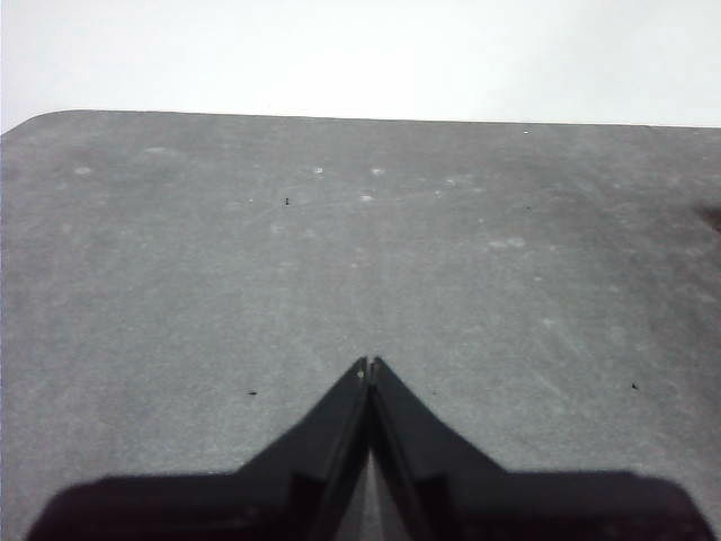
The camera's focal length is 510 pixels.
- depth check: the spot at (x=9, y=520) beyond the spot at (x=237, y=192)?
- No
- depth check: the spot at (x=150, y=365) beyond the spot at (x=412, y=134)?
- No
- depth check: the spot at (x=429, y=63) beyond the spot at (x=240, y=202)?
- Yes
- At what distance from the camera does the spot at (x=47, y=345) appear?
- I'd say 30.4 cm.
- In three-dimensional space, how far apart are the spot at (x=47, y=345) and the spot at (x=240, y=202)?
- Roughly 21.7 cm.
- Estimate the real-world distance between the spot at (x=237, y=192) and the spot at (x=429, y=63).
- Estimated: 34.6 cm.
